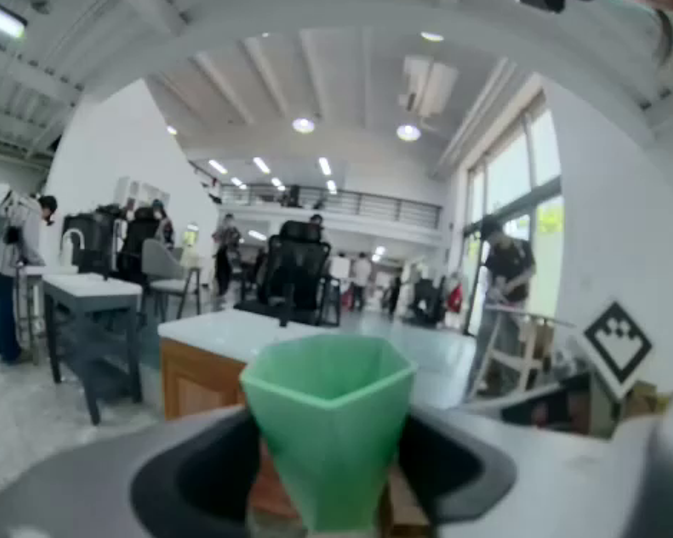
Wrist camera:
Between the spot at pixel 473,334 and the spot at pixel 142,397, what's closest to the camera? Use a full sentence.
Of the two, the spot at pixel 473,334 and the spot at pixel 142,397, the one nearest the camera is the spot at pixel 142,397.
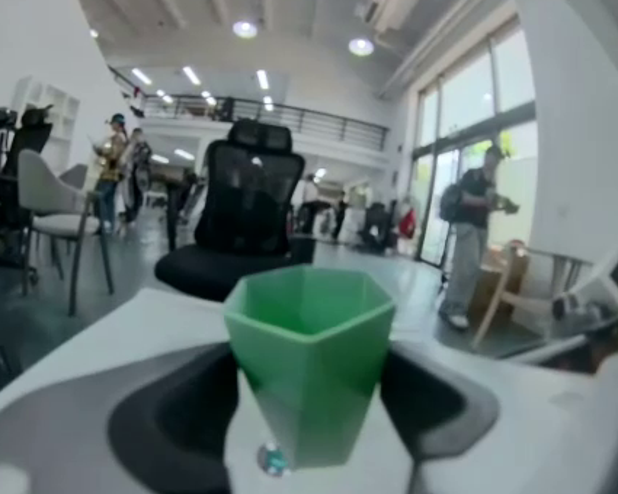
Between the spot at pixel 198,394 and the spot at pixel 416,42, what's closest to the camera? Use a full sentence.
Of the two, the spot at pixel 198,394 and the spot at pixel 416,42, the one nearest the camera is the spot at pixel 198,394.
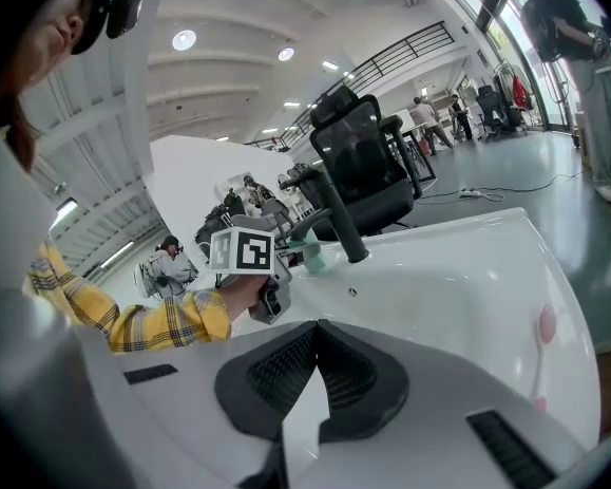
Between the spot at pixel 418,252 and the spot at pixel 302,144, what's closest to the camera? Use a full sentence.
Of the two, the spot at pixel 418,252 and the spot at pixel 302,144, the one nearest the camera is the spot at pixel 418,252.
